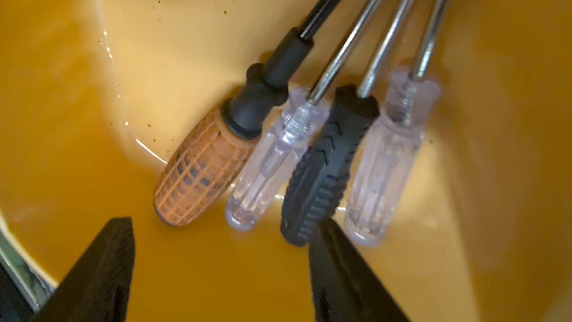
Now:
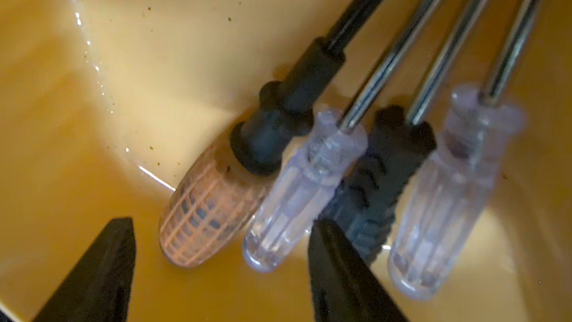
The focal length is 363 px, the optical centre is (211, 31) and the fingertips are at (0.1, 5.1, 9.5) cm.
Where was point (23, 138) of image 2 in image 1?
[41, 107]
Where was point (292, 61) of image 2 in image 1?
[274, 47]
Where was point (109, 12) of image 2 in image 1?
[124, 3]
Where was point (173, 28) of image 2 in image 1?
[179, 17]
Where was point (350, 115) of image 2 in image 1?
[316, 90]
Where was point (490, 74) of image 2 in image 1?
[416, 57]
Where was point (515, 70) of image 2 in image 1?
[432, 54]
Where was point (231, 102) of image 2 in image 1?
[222, 82]
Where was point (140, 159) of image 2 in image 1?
[138, 134]
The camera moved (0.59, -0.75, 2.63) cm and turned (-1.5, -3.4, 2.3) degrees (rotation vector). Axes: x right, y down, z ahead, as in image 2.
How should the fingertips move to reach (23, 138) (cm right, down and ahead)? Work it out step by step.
Same point in image 1: (41, 107)
Lens distortion: small
With the camera's turn undone = (41, 107) rotated by (1.5, 3.4, -2.3) degrees = (70, 101)
Shift in x = 70 - 23 = 47 px
Pixels from centre = 70 - 211 = -141 px
Depth = (focal length * move right - pixels from centre * move ahead) / shift = (363 * 0.59 - (-141) * 2.63) / 47 = (214.17 - (-370.83)) / 47 = 585 / 47 = 12.4 cm
Right of the camera: about -6.4 cm
Down from the camera: about 3.4 cm
Offset = (right, down, depth) - fingertips = (-6.4, 3.4, 12.4) - (0.1, 5.1, 9.5) = (-6.5, -1.7, 2.9) cm
Would the fingertips close on that exact spot? no
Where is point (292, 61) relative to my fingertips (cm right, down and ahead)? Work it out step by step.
Same point in image 1: (274, 47)
Lens distortion: small
With the camera's turn undone = (274, 47) rotated by (1.5, 3.4, -2.3) degrees = (297, 35)
Shift in y = 35 - 61 = -26 px
Pixels from centre = 35 - 31 = 4 px
Depth = (focal length * move down - pixels from centre * move ahead) / shift = (363 * (-0.75) - 4 * 2.63) / (-26) = (-272.25 - 10.52) / (-26) = -282.77 / (-26) = 10.9 cm
Right of the camera = (x - centre x) * depth / focal length = (292 - 211) * 10.9 / 363 = 2.4 cm
Down from the camera = (y - centre y) * depth / focal length = (61 - 31) * 10.9 / 363 = 0.9 cm
Offset = (right, down, depth) - fingertips = (2.4, 0.9, 10.9) - (0.1, 5.1, 9.5) = (2.3, -4.2, 1.4) cm
Would the fingertips close on that exact spot? no
